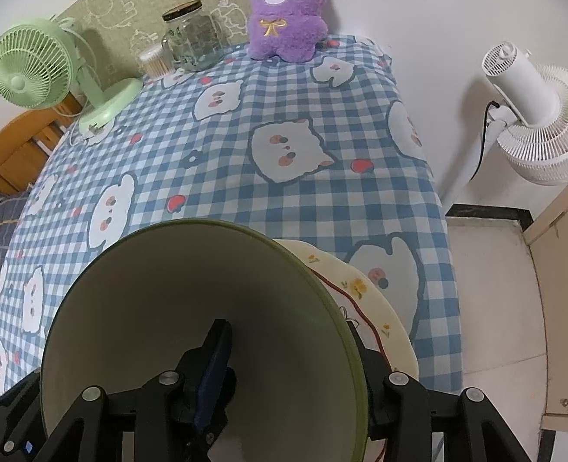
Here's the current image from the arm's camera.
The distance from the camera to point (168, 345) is 4.6 inches.
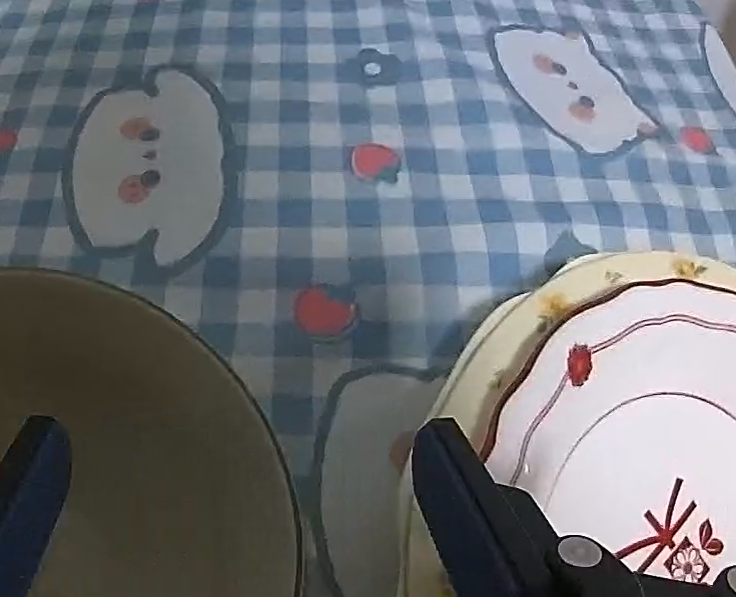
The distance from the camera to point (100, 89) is 11.0 inches.
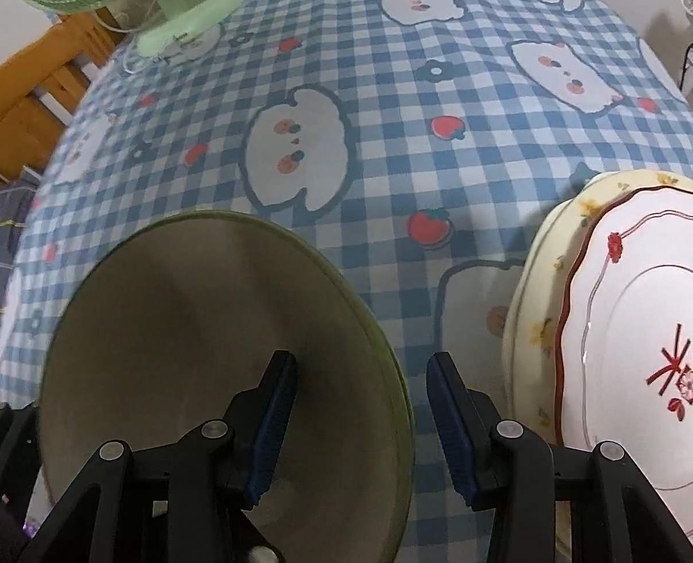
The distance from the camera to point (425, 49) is 9.5 inches.
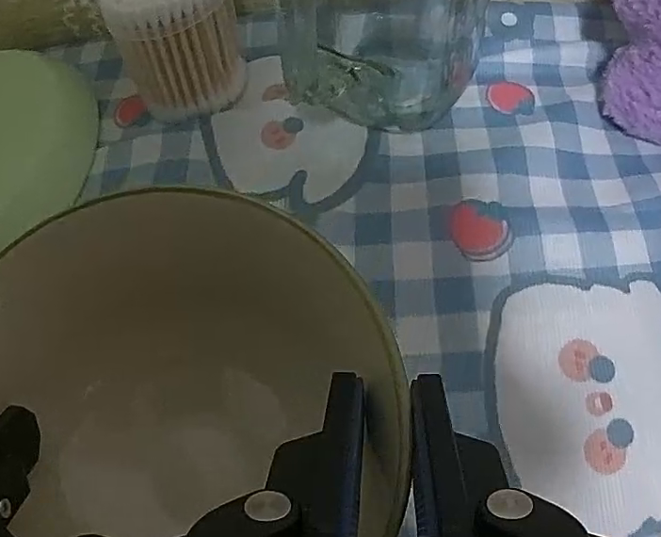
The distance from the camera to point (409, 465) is 4.1 inches.
